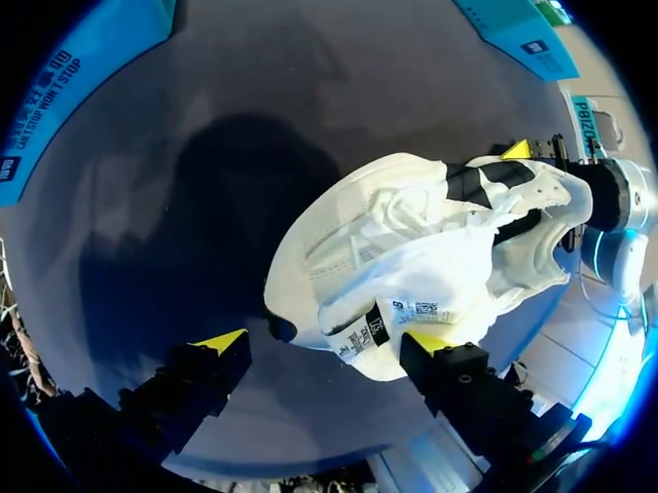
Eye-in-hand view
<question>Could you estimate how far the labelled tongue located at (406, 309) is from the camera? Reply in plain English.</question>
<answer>Looks like 0.100 meters.</answer>
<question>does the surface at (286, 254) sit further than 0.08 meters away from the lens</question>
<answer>Yep</answer>
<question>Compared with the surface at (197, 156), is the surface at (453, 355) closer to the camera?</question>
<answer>Yep</answer>
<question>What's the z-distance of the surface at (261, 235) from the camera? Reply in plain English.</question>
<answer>The surface at (261, 235) sits about 0.142 meters away.</answer>
